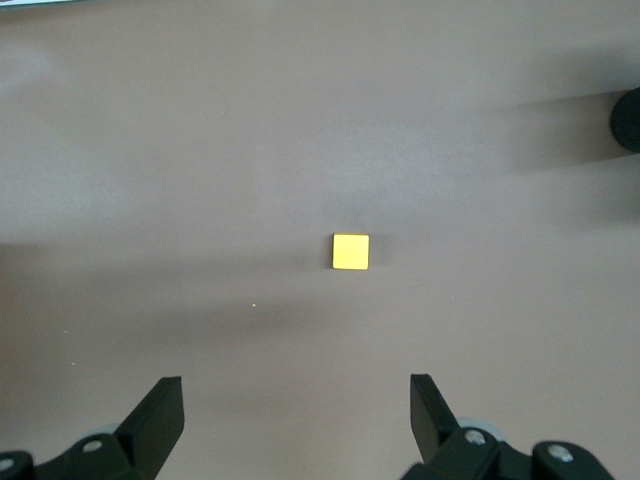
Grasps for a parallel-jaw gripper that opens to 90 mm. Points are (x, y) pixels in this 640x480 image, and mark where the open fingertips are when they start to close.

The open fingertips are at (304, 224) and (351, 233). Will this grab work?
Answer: No

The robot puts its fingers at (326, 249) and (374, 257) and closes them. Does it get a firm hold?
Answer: Yes

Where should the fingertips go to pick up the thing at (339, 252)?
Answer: [[326, 249], [373, 250]]

